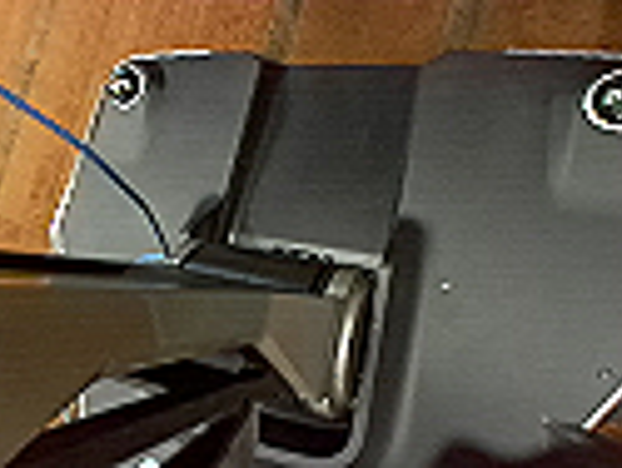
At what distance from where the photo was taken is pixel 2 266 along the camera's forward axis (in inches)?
6.42

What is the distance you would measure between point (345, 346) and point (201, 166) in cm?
28.9

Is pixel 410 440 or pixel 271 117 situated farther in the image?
pixel 271 117

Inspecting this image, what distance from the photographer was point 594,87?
1.261ft

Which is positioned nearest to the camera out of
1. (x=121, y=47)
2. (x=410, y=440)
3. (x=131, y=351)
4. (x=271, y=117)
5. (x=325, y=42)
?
(x=131, y=351)

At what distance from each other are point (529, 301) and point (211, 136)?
1.219ft

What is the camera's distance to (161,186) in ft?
1.72

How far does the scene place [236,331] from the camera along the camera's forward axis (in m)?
0.22

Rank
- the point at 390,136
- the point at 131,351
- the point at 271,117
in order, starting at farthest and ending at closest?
the point at 271,117, the point at 390,136, the point at 131,351

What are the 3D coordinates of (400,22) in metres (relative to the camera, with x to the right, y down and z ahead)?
(0.150, -0.354, 0.745)

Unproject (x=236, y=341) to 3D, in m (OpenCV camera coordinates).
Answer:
(-0.037, 0.053, 0.226)

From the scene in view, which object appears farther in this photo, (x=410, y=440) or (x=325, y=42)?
(x=325, y=42)

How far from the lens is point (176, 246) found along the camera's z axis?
494mm

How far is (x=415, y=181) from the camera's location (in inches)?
16.30

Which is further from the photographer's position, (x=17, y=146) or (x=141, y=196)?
(x=17, y=146)

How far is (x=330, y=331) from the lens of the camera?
0.31 m

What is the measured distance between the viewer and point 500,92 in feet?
1.36

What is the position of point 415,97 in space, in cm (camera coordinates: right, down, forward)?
(11.0, -14.4, 46.9)

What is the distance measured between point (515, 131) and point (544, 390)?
225mm

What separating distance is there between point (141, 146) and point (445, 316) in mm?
398

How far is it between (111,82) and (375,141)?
1.142 feet

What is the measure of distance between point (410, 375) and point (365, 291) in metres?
0.08

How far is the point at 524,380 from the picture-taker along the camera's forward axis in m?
0.35
